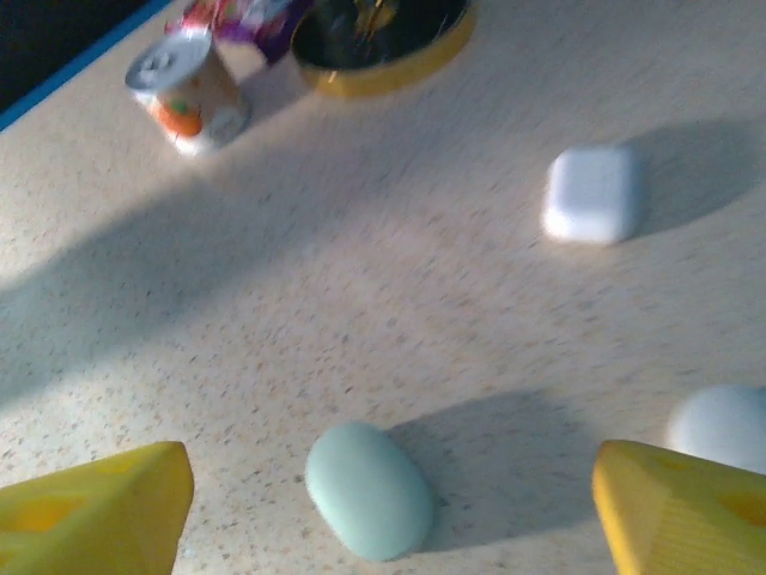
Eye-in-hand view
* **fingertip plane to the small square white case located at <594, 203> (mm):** 159
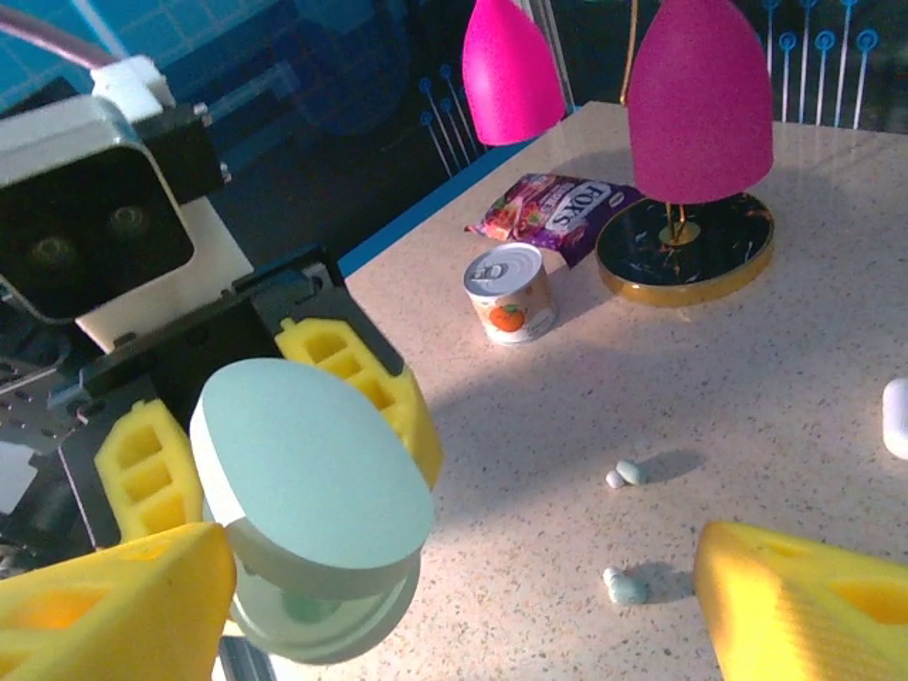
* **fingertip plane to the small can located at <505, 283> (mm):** 396
